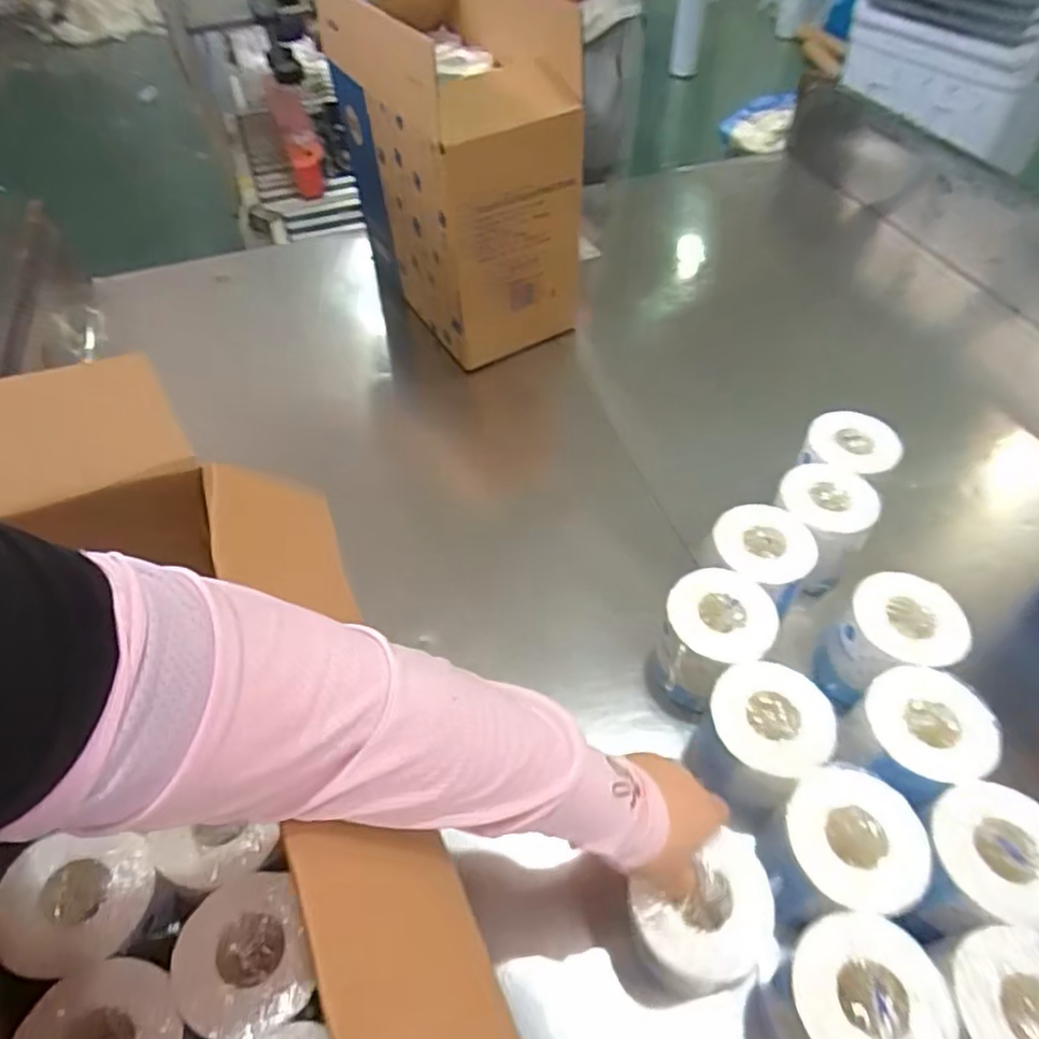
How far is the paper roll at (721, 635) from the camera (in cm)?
65.7
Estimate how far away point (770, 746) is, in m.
0.542
